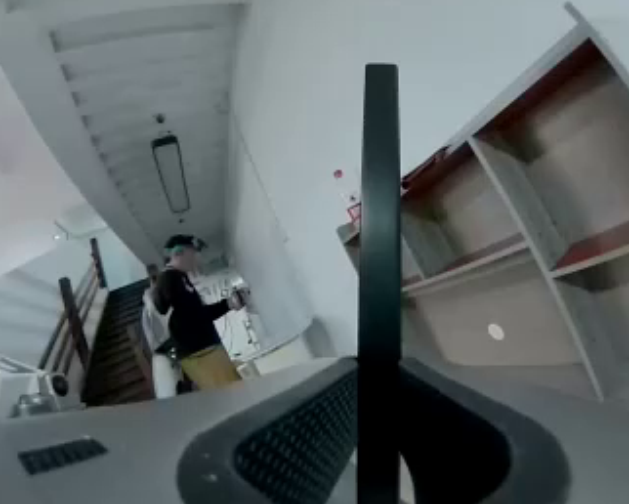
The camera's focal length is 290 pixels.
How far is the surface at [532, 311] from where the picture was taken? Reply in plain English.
Estimated at 58.3 cm.
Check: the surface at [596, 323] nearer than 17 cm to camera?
no
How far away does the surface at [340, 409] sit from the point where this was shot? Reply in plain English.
That's 10.0 cm.
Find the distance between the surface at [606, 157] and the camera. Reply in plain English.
Estimated at 33.2 cm.
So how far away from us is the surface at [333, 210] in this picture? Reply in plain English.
Looks like 131.1 cm.
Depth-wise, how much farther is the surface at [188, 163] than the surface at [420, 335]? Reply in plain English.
201.0 cm farther.
